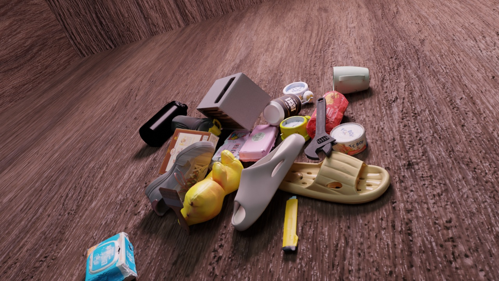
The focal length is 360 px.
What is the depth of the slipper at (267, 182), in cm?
79.4
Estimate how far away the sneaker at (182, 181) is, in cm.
87.4
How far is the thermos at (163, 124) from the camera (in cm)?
128.1
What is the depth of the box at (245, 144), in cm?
99.0
